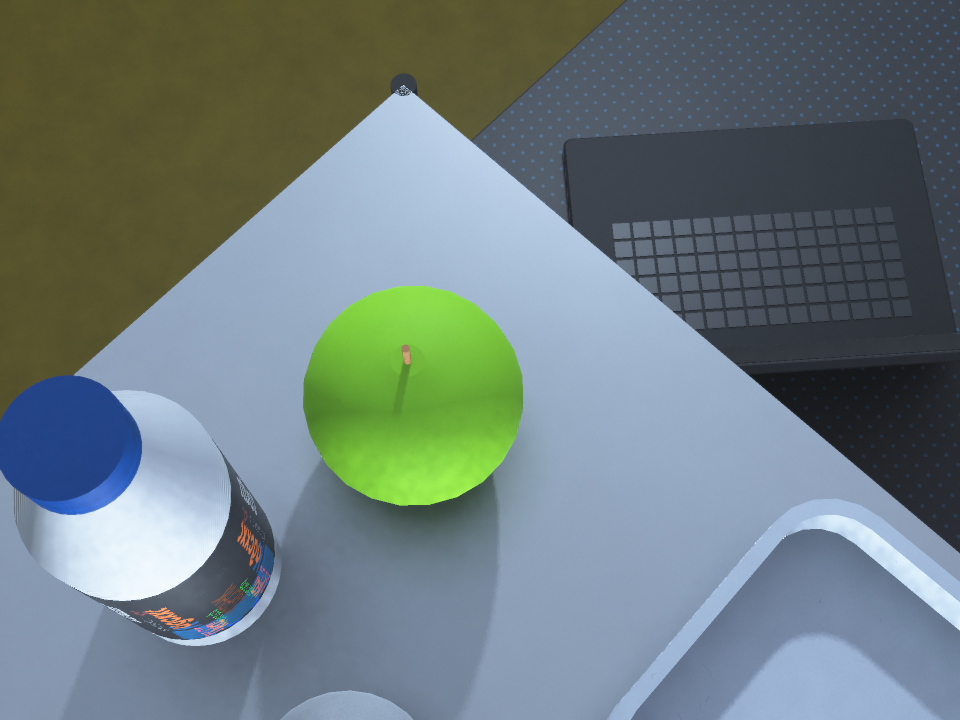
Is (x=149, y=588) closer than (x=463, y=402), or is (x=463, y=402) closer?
(x=149, y=588)

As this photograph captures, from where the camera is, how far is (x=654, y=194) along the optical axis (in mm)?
1190

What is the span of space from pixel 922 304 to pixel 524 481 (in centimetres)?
81.8

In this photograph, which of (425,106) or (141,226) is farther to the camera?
(141,226)

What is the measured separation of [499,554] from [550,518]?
0.021 metres

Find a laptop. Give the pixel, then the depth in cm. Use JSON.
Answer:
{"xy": [776, 239], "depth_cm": 117.3}

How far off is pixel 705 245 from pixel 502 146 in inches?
8.66

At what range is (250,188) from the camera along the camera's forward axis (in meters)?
1.904

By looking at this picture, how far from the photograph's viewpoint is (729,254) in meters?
1.166

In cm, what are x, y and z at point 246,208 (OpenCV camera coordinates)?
(-35.1, -22.8, 189.3)

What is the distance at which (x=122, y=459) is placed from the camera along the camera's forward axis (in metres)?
0.285

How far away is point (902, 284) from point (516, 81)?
950 mm

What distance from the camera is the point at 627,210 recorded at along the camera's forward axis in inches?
46.62

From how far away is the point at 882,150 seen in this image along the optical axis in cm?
120.4

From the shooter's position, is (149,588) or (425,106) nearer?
(149,588)

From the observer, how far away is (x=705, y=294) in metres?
1.153

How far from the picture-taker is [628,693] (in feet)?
1.271

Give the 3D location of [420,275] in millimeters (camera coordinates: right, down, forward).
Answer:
(-22, -31, 463)
